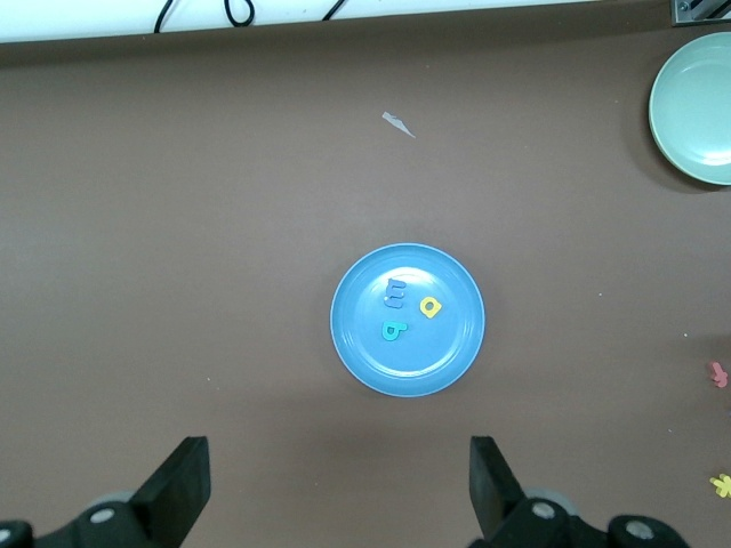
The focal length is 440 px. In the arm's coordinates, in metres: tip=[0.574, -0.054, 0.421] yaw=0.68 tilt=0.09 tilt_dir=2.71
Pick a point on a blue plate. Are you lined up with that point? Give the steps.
Blue plate: at (407, 313)
Going straight down, the gripper lands at: (374, 323)
Offset right in the picture ~ 0.043 m
Offset up in the picture ~ 0.012 m
Picture right, in the arm's axes = (cos(yaw), sin(yaw)) = (cos(0.68), sin(0.68)) = (0.778, 0.629)
Picture up, in the arm's axes = (-sin(yaw), cos(yaw)) = (-0.629, 0.778)
Move = offset right * picture right + offset up * picture up = 0.043 * (0.778, 0.629) + 0.012 * (-0.629, 0.778) = (0.026, 0.036) m
Goal = tip + move = (0.574, -0.054) + (0.026, 0.036) = (0.600, -0.018) m
Length of the move = sqrt(0.026**2 + 0.036**2) = 0.044 m
Lined up (within 0.02 m)? 0.044 >= 0.02, so no
